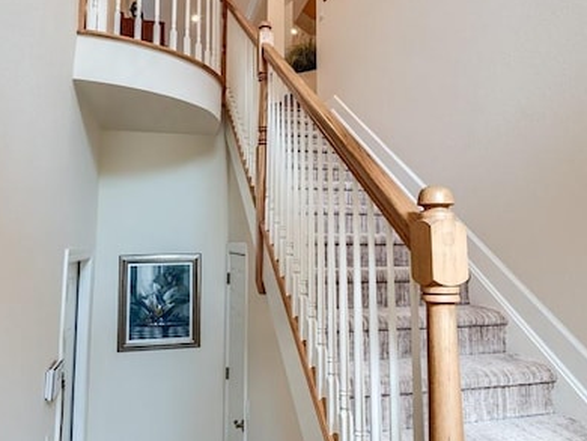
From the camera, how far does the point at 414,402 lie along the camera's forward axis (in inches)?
37.9

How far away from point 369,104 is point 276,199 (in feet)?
5.77

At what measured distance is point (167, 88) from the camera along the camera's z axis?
2.75 meters

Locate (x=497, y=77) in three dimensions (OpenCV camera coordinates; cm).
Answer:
(99, -70, 222)

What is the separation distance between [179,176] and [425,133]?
2.10 metres

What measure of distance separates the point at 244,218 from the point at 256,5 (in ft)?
16.8

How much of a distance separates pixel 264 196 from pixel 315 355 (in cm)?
98

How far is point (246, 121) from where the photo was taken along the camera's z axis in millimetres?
2964

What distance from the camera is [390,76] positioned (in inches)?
128

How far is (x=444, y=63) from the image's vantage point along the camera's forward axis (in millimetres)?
2631

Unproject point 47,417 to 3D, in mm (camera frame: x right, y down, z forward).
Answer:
(-1158, 917, 2183)

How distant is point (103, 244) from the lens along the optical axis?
3690 mm

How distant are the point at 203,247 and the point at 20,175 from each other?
7.89ft

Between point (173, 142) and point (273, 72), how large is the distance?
74.3 inches

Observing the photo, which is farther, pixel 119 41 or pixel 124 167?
pixel 124 167

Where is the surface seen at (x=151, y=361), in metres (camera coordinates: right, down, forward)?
(-1.18, 1.15, 3.83)

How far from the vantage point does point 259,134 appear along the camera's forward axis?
239cm

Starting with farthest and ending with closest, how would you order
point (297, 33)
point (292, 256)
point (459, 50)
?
point (297, 33) > point (459, 50) > point (292, 256)

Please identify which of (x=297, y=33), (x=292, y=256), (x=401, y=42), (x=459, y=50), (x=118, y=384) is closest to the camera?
(x=292, y=256)

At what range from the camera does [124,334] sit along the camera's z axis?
3735mm

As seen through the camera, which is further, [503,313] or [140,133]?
[140,133]

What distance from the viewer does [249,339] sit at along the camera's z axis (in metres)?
3.06

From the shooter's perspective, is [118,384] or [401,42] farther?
[118,384]
